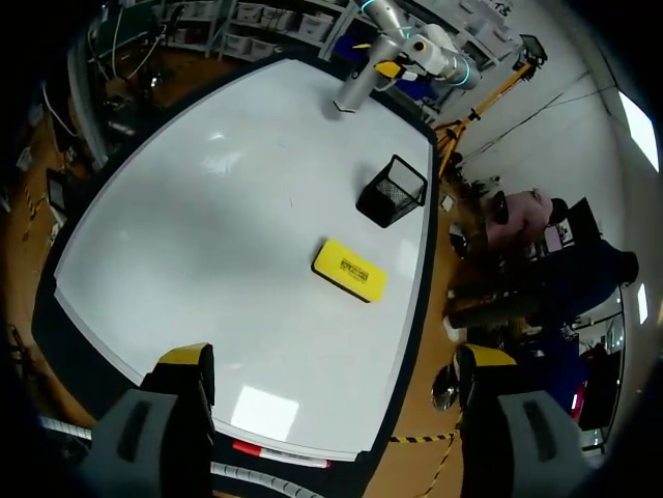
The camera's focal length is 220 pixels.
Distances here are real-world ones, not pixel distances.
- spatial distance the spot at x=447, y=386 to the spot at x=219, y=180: 176.2 centimeters
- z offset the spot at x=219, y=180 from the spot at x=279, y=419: 7.3 centimeters
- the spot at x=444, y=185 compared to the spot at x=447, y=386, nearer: the spot at x=447, y=386
